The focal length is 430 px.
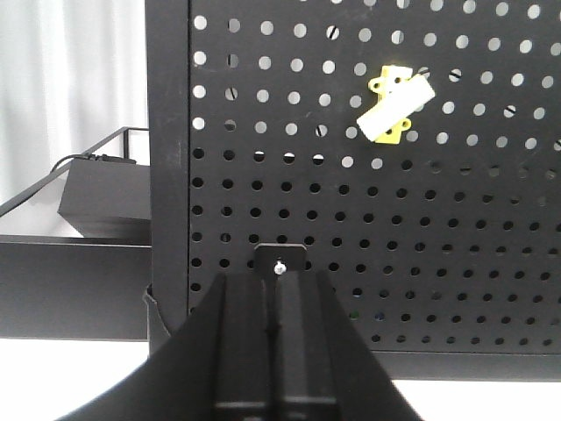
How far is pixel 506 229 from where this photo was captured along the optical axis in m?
0.246

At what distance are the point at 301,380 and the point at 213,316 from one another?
25mm

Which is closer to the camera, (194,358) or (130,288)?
(194,358)

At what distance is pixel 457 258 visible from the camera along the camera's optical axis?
0.819 feet

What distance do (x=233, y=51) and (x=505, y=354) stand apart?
0.245 metres

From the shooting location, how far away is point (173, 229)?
0.773 feet

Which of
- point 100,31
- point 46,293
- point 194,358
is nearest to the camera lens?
point 194,358

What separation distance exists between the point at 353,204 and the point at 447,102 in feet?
0.234

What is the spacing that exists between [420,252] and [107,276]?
194 millimetres

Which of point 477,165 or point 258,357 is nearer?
point 258,357

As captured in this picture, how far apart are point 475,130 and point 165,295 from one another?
0.192 metres

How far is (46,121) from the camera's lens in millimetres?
930

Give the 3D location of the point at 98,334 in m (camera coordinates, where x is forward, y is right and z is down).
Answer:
(0.293, -0.116, 0.096)

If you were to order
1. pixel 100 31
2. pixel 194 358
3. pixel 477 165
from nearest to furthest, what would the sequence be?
1. pixel 194 358
2. pixel 477 165
3. pixel 100 31

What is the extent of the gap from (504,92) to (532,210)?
2.76 inches

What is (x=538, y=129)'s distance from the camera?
8.93 inches

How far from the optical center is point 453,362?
0.896ft

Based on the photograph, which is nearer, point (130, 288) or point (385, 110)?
point (385, 110)

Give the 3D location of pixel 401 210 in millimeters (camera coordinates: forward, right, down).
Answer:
(239, 72, 11)

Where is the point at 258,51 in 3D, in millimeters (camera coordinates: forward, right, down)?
(209, -7, -68)

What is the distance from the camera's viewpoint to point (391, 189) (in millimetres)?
235

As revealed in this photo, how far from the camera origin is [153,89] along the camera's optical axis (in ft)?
0.696

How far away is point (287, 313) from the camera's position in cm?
9.0
